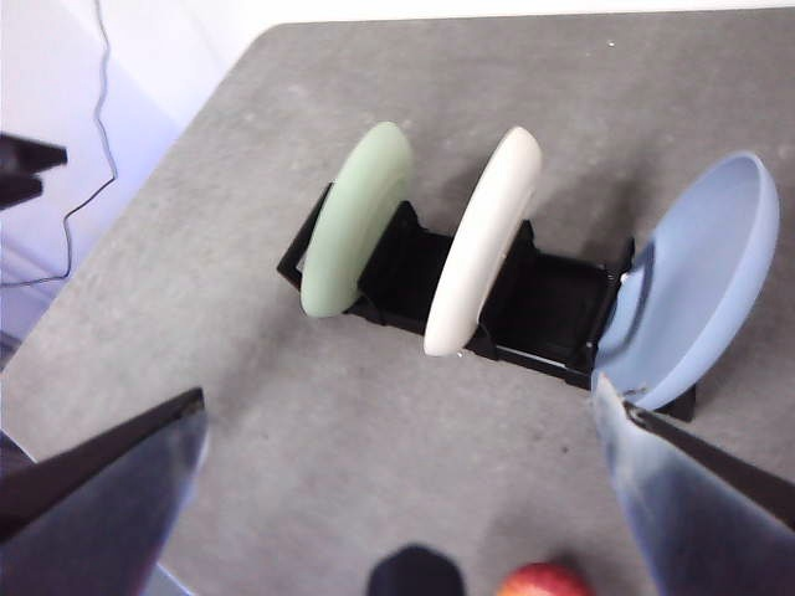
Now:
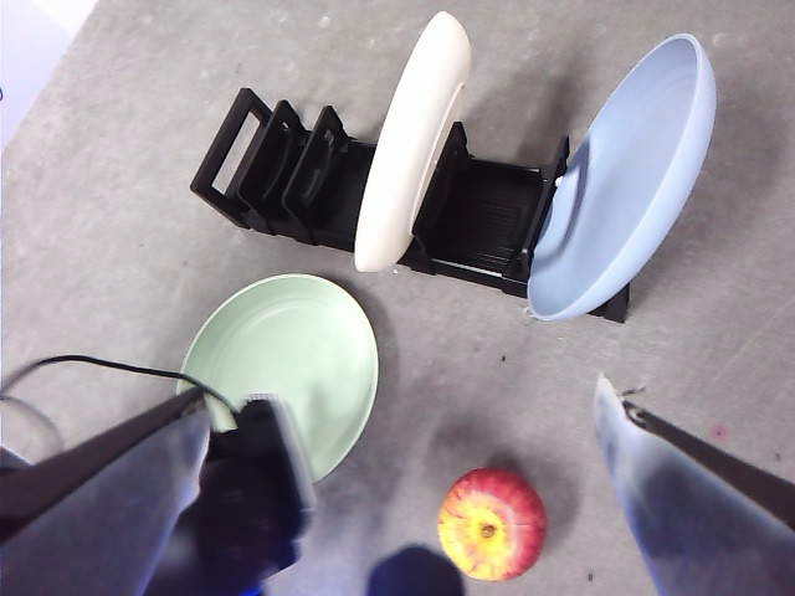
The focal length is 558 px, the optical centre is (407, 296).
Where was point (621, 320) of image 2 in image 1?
[687, 420]
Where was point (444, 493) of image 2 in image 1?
[499, 585]
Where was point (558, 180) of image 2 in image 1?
[623, 277]
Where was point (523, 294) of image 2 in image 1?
[586, 386]
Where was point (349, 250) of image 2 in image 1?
[417, 332]
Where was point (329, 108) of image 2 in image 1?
[406, 202]
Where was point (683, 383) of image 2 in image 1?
hidden
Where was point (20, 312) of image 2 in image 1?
[110, 371]
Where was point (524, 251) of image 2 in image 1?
[588, 344]
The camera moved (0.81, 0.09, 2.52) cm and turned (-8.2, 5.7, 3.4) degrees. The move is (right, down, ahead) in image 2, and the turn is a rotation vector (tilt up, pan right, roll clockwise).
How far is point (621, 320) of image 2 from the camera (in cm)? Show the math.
Same point in image 1: (687, 420)
Lens distortion: small
With the camera's turn undone = (687, 420) rotated by (8.2, -5.7, -3.4) degrees = (620, 321)
Shift in x = 620 - 621 = -1 px, too small to triangulate
Depth ≈ 43.6 cm
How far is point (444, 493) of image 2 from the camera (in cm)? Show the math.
Same point in image 1: (499, 585)
Lens distortion: small
With the camera's turn undone = (499, 585) rotated by (8.2, -5.7, -3.4) degrees = (452, 484)
Shift in y = 484 - 493 = -9 px, too small to triangulate
Depth ≈ 43.8 cm
